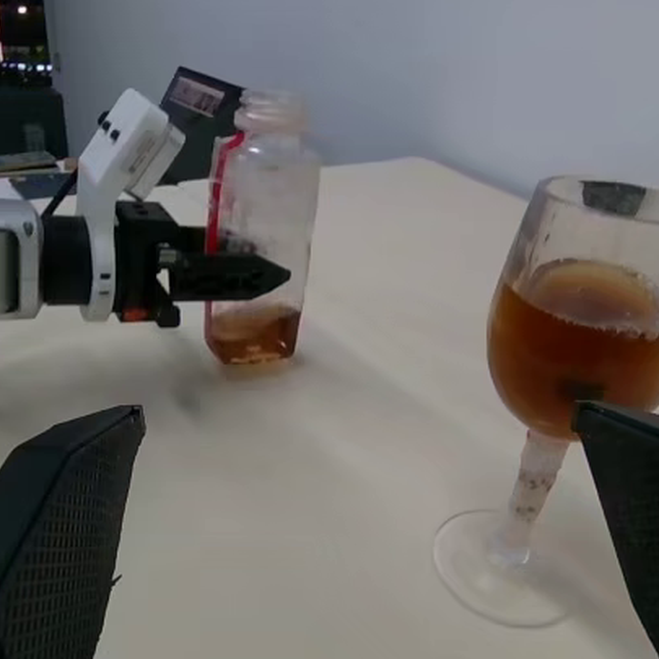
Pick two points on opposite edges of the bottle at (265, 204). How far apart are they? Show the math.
Physical span ≈ 15.7 cm
Opposite edges: (254, 364), (273, 93)
Span in pixels = √((273 - 254)² + (364 - 93)²) = 272 px
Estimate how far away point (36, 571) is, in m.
0.065
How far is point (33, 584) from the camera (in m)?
0.064
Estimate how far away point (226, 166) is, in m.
0.334
